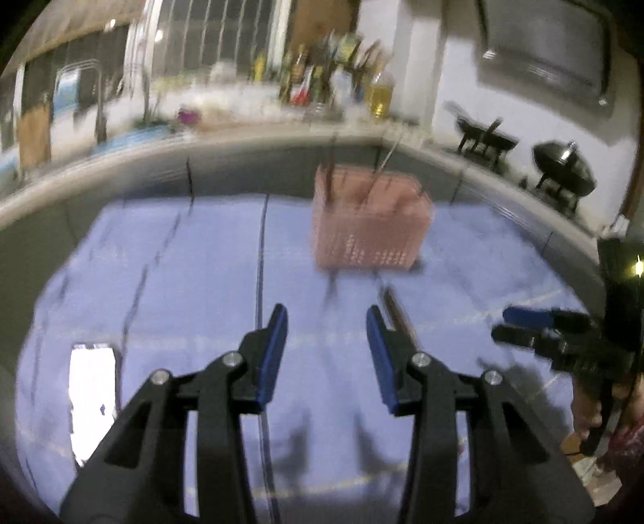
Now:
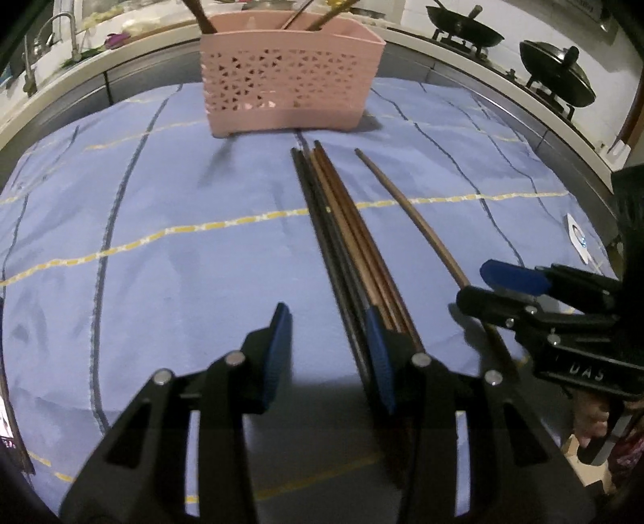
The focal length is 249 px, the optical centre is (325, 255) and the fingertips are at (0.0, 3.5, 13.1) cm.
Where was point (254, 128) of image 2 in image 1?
[346, 265]
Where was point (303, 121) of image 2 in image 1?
[377, 265]
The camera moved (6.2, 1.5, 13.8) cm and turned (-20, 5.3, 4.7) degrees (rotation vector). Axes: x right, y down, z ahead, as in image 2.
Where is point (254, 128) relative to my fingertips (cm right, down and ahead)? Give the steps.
Match in image 1: (346, 265)
Lens distortion: too large to triangulate
Depth by eye ≈ 20.6 cm
Right of the camera ≈ -6.7 cm
Down from the camera ≈ -12.0 cm
From the fingertips = (right, down, depth) − fingertips = (-6.7, -12.0, 20.6) − (0.0, 3.5, 13.1) = (-6.7, -15.5, 7.5) cm
Between the fingers? no
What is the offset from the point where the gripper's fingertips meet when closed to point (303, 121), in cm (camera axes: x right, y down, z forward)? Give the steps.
Match in image 1: (377, 265)
Lens distortion: too large to triangulate
Depth by eye ≈ 21.5 cm
Right of the camera ≈ -2.2 cm
Down from the camera ≈ -13.0 cm
From the fingertips = (right, down, depth) − fingertips = (-2.2, -13.0, 21.5) − (0.0, 3.5, 13.1) = (-2.2, -16.5, 8.4) cm
Between the fingers? no
